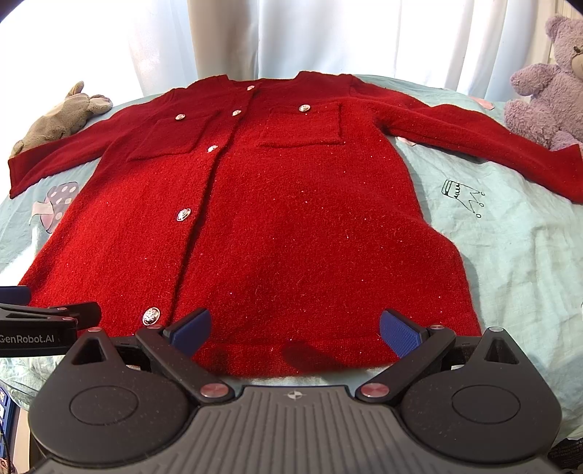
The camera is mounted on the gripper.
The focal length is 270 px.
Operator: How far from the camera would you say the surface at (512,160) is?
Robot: 27.9 centimetres
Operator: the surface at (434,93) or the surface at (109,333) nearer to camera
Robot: the surface at (109,333)
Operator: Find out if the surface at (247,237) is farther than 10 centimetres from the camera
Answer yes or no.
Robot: yes
